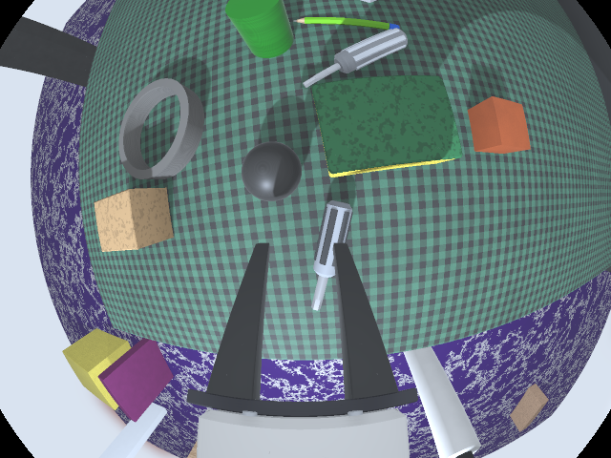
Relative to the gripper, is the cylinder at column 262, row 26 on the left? Yes
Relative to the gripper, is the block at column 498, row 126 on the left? No
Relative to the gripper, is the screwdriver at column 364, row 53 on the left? No
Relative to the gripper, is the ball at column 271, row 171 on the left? Yes
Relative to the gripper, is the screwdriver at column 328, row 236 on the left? No
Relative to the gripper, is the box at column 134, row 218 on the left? Yes
